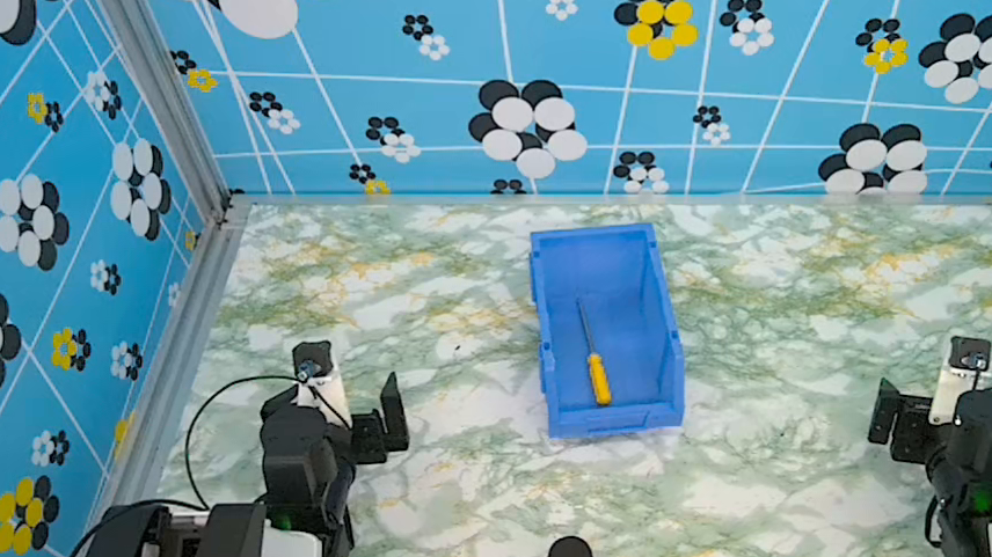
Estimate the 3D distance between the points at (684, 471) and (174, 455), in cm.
58.3
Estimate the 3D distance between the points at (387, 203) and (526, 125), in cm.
23.4
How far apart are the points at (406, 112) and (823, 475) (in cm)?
70.0
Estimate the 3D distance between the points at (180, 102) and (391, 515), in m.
0.612
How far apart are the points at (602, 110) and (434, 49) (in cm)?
23.9
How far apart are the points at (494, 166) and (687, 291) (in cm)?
33.4
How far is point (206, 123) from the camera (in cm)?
116.3
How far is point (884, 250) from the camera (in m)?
1.169
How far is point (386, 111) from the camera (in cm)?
115.7
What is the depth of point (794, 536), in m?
0.912
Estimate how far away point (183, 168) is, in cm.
119.8
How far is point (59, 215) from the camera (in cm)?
90.9
